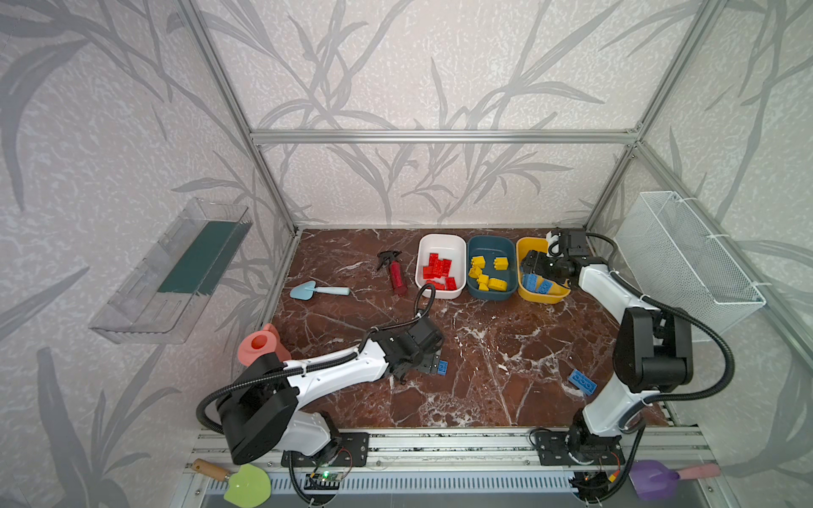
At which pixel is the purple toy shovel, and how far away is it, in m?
(651, 480), 0.701 m
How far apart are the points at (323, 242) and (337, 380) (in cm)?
77.8
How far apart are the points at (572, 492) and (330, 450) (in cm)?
54.6
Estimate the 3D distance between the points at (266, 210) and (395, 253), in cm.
47.8
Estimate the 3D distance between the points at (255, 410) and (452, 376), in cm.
54.2
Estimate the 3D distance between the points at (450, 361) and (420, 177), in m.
0.62
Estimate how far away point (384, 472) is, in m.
0.73
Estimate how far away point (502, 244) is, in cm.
109.4
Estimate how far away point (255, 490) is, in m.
0.70
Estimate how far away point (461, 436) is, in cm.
77.7
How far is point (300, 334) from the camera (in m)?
0.94
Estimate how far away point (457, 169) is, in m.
1.08
